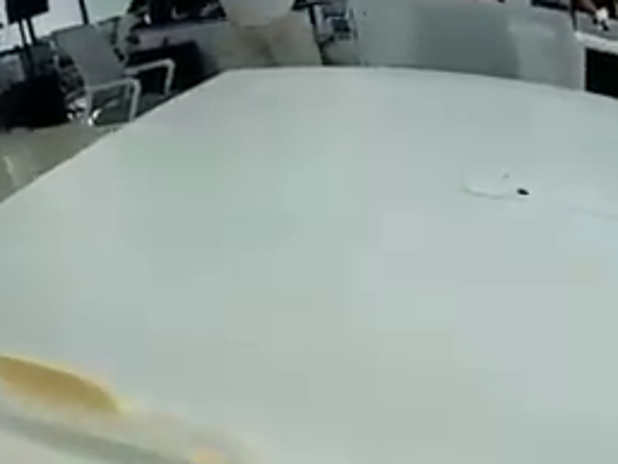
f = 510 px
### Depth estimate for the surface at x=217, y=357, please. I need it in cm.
24.3

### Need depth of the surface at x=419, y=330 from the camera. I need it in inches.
10.2

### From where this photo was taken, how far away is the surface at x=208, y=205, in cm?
41.1

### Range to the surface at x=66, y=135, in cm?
332.9

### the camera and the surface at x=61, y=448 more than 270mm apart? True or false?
False.

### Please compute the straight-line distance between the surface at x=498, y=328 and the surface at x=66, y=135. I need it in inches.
143.7

